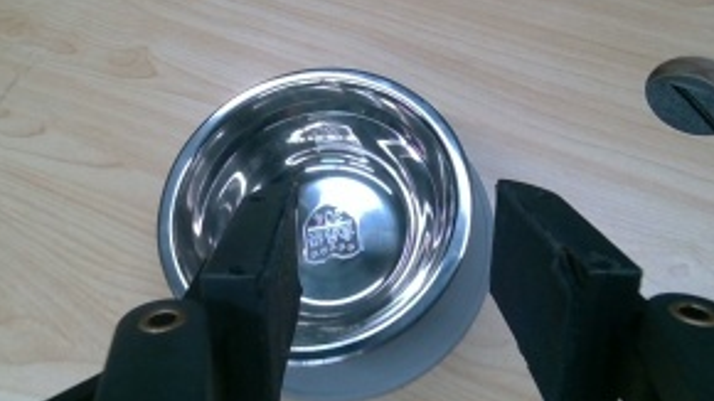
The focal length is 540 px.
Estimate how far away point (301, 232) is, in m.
0.272
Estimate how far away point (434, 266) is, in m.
0.215
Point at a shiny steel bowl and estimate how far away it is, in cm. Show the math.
Position in the image: (331, 131)
Endpoints: (210, 119), (459, 335)
Apparent span = sqrt((459 - 210)^2 + (335 - 119)^2) = 330 px
Physical span ≈ 15.3 cm
Distance = focal length * physical span / apparent span = 540 * 15.3 / 330 = 25.0 cm
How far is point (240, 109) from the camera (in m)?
0.255
